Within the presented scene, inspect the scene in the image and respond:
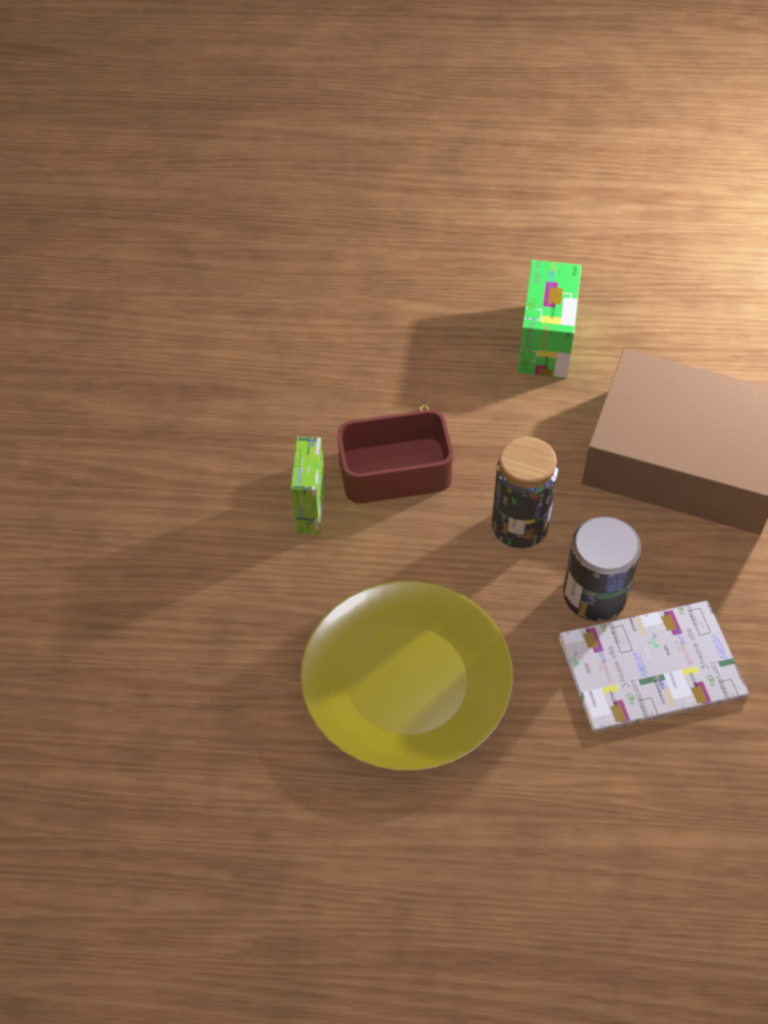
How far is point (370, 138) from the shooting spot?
194.4 centimetres

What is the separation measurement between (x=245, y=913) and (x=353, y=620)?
1.120 ft

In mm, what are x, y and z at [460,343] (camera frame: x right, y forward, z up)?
(101, 1709, 222)

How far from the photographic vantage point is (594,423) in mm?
1629

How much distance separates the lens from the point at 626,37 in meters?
2.075

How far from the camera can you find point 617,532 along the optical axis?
140.4cm

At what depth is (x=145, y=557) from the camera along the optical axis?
152.6 cm

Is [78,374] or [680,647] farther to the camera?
[78,374]

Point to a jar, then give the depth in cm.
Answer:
[524, 492], 142.7 cm

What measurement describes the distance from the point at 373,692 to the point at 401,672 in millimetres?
39

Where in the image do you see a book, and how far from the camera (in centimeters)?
[652,666], 142.3 centimeters

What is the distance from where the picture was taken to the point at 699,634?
56.87 inches

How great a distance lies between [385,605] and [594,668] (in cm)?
24.3

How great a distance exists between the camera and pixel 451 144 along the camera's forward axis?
1934 mm

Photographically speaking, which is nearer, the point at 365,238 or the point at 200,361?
the point at 200,361

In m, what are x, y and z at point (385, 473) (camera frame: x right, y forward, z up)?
(0.002, 1.523, 0.045)

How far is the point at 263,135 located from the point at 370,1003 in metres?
1.271

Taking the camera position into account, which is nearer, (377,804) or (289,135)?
(377,804)

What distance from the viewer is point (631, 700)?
1400 millimetres
